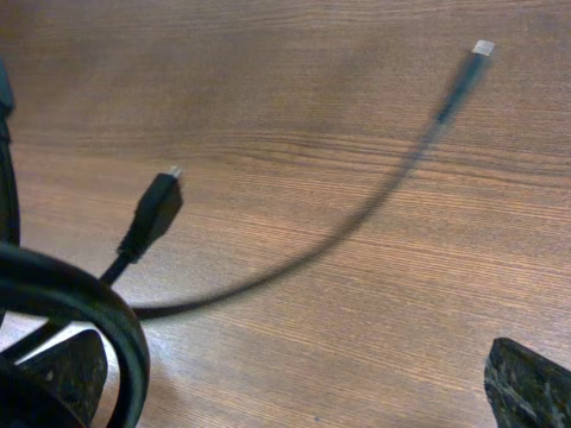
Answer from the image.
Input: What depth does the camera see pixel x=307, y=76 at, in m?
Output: Around 0.425m.
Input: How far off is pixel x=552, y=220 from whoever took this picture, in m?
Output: Around 0.310m.
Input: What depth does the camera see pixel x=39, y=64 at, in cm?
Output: Around 60.3cm.
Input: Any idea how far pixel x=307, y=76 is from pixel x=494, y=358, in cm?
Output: Around 38.4cm.
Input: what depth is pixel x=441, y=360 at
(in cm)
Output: Around 31.8cm.
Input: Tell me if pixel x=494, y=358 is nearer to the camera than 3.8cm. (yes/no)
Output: No.
